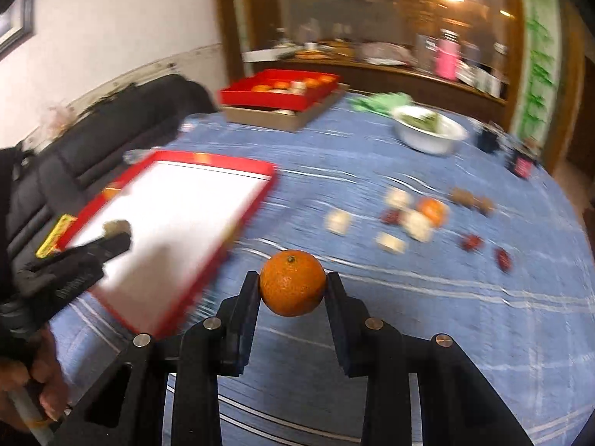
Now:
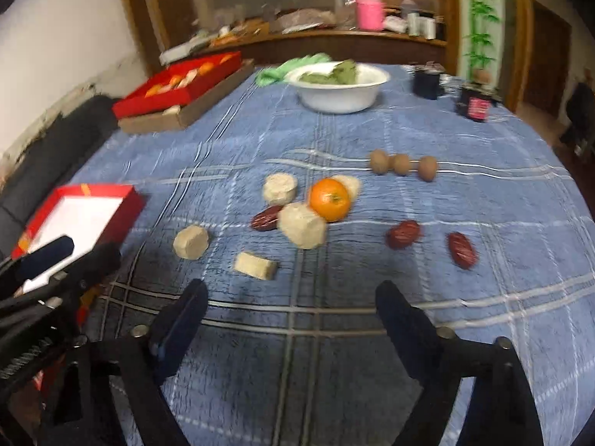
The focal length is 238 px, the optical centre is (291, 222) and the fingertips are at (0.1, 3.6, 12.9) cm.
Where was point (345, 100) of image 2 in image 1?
[432, 144]
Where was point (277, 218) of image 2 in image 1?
[399, 218]
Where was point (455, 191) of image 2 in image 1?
[501, 225]
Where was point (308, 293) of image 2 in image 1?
[421, 267]
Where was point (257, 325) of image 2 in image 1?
[392, 282]
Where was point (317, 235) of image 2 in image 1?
[428, 233]
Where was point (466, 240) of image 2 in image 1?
[506, 256]
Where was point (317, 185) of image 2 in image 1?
[425, 202]
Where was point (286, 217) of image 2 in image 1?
[409, 218]
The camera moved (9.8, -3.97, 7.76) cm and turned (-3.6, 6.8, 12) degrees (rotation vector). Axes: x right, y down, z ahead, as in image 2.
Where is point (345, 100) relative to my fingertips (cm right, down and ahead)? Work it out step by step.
In image 1: (432, 144)
Lens distortion: too large to triangulate
Depth ≈ 27.6 cm
Right of the camera ≈ 7.1 cm
Down from the camera ≈ -16.0 cm
From the fingertips = (right, down, depth) - fingertips = (7.1, -16.0, 27.6) - (0.1, 3.6, 12.9) = (7.0, -19.6, 14.7) cm
Between the fingers? no
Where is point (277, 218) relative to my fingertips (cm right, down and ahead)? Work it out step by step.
In image 1: (399, 218)
Lens distortion: too large to triangulate
Depth ≈ 18.0 cm
Right of the camera = (x - centre x) × depth / focal length = (277 - 291) × 18.0 / 238 = -1.1 cm
Down from the camera = (y - centre y) × depth / focal length = (218 - 222) × 18.0 / 238 = -0.3 cm
From the fingertips = (right, down, depth) - fingertips = (-1.1, -0.3, 18.0) - (0.1, 3.6, 12.9) = (-1.2, -3.9, 5.1) cm
Between the fingers? no
